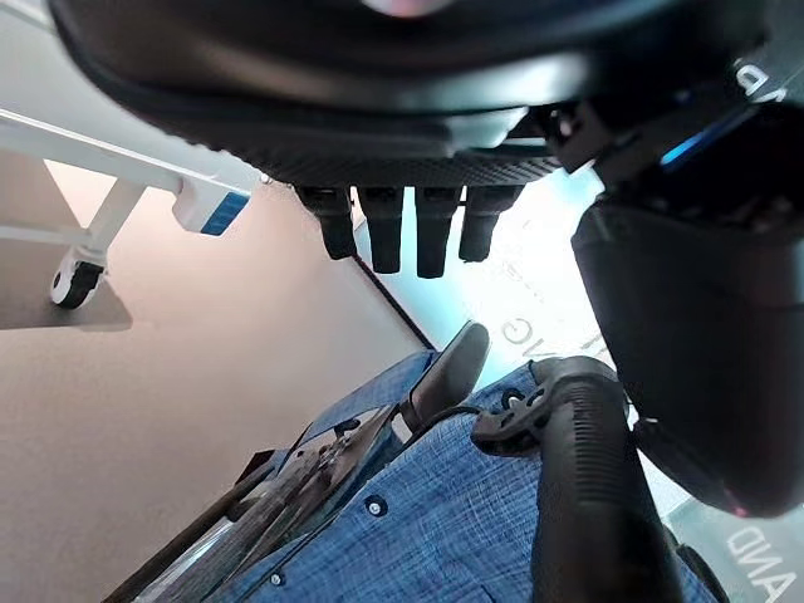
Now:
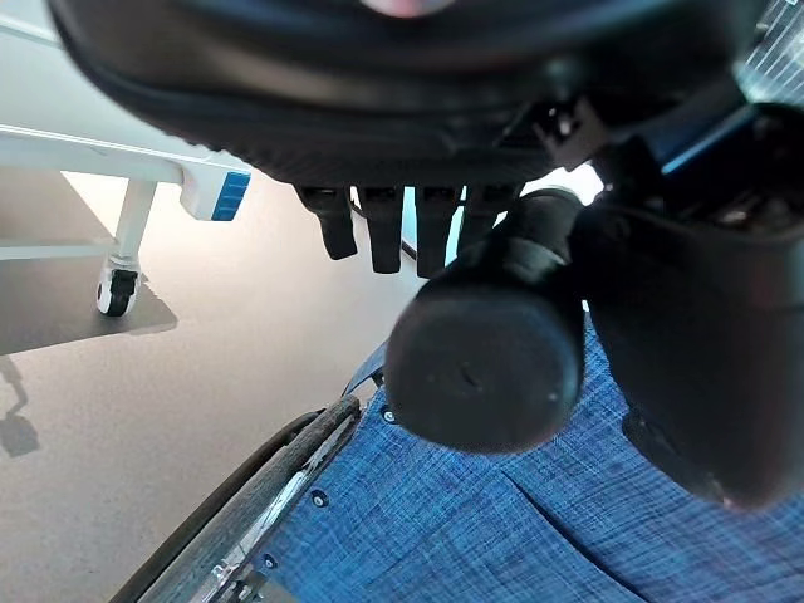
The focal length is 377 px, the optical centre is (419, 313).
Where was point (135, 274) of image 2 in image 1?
[100, 269]
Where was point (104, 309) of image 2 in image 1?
[58, 300]
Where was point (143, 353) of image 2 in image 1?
[91, 352]
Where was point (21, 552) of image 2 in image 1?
out of view
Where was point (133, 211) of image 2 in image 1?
[115, 207]
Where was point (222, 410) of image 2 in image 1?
[165, 424]
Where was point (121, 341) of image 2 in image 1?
[69, 335]
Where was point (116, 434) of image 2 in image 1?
[48, 437]
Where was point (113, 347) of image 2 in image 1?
[60, 341]
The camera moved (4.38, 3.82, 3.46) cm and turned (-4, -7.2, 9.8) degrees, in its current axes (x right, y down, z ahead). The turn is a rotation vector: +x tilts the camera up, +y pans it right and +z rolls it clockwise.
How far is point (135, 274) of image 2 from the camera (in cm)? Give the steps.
Same point in image 1: (100, 269)
Lens distortion: small
With the camera's turn undone = (100, 269) rotated by (4, 7.2, -9.8) degrees = (168, 294)
Parallax in x = 168 − 135 = 33 px
Pixels from centre = 168 − 419 = -251 px
Depth = (focal length × move right − pixels from centre × move ahead) / parallax = (377 × 4.38 − (-251) × 3.46) / 33 = (1651.26 − (-868.46)) / 33 = 2519.72 / 33 = 76.4 cm
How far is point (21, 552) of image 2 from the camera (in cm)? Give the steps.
Same point in image 1: out of view, so can't triangulate
Estimated depth ≈ 47.2 cm
